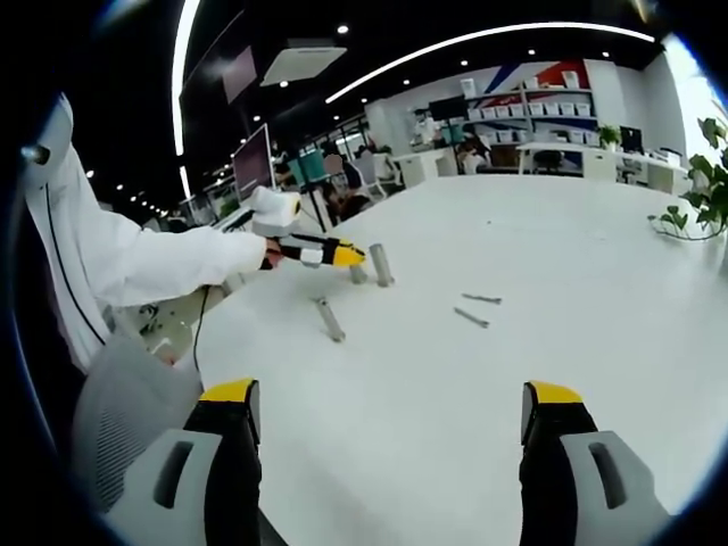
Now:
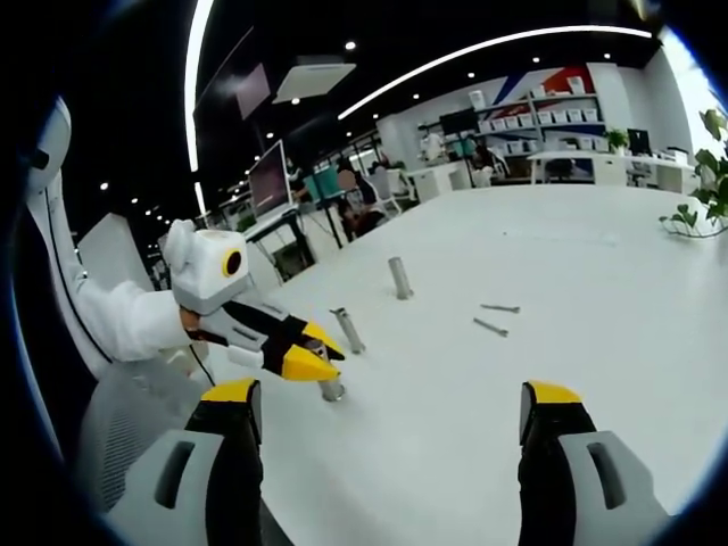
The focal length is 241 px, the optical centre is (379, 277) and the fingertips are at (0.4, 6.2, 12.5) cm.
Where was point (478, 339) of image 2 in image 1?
[459, 330]
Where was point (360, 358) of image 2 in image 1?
[340, 346]
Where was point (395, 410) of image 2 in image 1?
[376, 400]
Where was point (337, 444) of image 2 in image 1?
[321, 433]
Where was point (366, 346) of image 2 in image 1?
[346, 334]
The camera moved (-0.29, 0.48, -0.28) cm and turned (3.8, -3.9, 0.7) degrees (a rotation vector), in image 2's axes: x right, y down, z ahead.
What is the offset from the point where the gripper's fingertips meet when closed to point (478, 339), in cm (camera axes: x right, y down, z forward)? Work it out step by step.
Same point in image 1: (459, 330)
Lens distortion: small
Corrected for the turn = (459, 330) rotated by (-3.8, 3.9, -0.7) degrees = (480, 348)
Parallax in y = 348 - 339 = 9 px, too small to triangulate
Depth ≈ 24.3 cm
Right of the camera ≈ 10.9 cm
Down from the camera ≈ 6.8 cm
From the fingertips = (right, down, depth) - fingertips = (10.9, 6.8, 24.3) - (0.4, 6.2, 12.5) = (10.5, 0.6, 11.8) cm
Between the fingers? no
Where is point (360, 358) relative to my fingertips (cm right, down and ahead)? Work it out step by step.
Same point in image 1: (340, 346)
Lens distortion: small
Corrected for the turn = (340, 346) rotated by (-3.8, 3.9, -0.7) degrees = (357, 363)
Parallax in y = 363 - 358 = 5 px, too small to triangulate
Depth ≈ 28.0 cm
Right of the camera ≈ -2.4 cm
Down from the camera ≈ 9.9 cm
From the fingertips = (right, down, depth) - fingertips = (-2.4, 9.9, 28.0) - (0.4, 6.2, 12.5) = (-2.8, 3.7, 15.5) cm
Between the fingers? no
